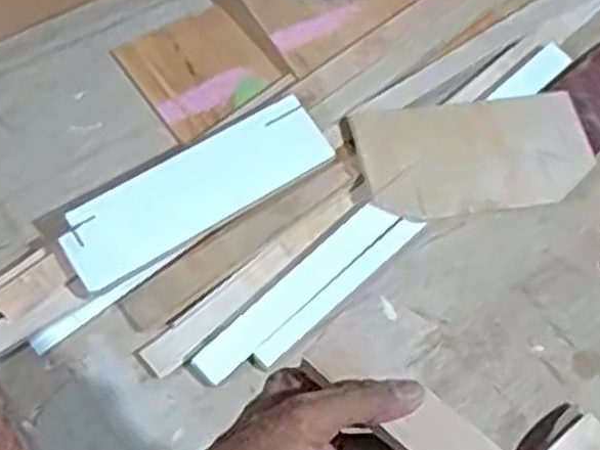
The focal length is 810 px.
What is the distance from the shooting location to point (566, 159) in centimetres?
87.6

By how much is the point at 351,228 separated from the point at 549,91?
290 mm

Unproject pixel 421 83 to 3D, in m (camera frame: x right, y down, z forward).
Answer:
(0.136, -0.159, 0.907)

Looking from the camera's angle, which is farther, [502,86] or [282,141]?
[502,86]

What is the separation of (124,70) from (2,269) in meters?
0.266

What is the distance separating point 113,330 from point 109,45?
0.347 meters

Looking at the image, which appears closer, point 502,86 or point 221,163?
point 221,163

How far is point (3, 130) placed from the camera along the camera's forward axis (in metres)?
0.870

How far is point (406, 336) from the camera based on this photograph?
0.798m

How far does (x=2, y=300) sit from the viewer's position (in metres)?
0.754

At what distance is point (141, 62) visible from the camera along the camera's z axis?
0.916 metres

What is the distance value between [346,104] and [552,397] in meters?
0.359

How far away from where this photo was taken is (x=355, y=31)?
0.917m

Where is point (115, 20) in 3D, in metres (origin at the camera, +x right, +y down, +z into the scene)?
(-0.218, -0.241, 0.938)

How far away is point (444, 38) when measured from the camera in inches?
36.84

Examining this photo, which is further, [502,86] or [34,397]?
[502,86]

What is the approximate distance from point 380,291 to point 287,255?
0.099m

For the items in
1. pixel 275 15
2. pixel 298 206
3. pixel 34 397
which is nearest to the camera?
pixel 34 397

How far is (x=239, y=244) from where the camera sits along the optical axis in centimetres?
80.2

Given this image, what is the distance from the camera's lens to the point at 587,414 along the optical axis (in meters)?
0.771

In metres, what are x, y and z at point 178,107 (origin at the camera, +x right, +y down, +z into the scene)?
(-0.134, -0.129, 0.884)

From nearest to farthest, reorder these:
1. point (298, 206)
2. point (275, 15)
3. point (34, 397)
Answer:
point (34, 397) → point (298, 206) → point (275, 15)

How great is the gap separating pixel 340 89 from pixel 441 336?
28.5 cm
